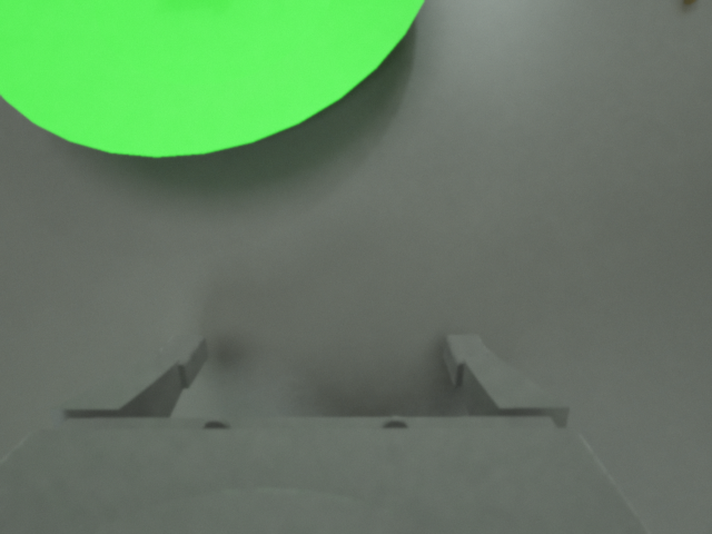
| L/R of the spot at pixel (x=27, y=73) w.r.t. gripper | left |
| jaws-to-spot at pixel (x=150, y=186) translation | 67 millimetres to the left, 42 millimetres up, 45 millimetres forward |
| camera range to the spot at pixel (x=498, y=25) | 164 millimetres |
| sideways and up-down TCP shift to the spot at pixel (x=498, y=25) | 64 millimetres to the right, 100 millimetres up |
